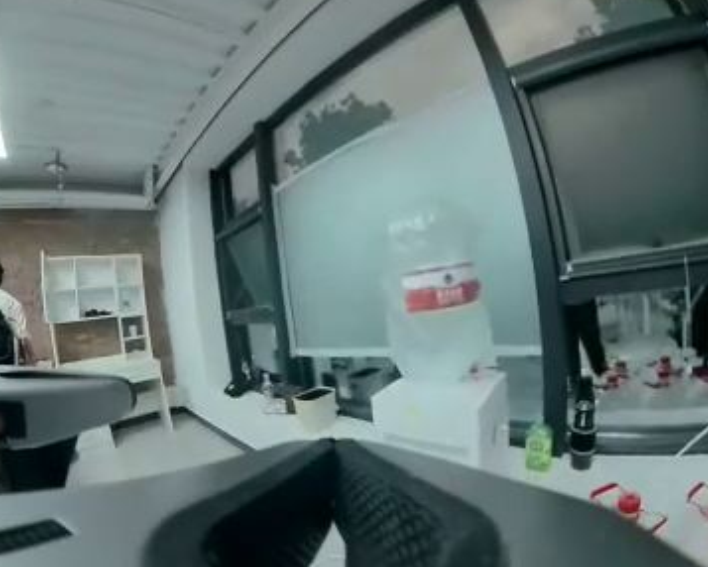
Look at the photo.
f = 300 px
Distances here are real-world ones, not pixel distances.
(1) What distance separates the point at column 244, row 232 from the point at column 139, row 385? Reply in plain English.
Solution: It's about 2.12 m.
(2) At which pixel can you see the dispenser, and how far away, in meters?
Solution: column 447, row 413, 0.64 m
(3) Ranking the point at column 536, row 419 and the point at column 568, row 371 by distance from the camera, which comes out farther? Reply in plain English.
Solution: The point at column 536, row 419 is the farther one.
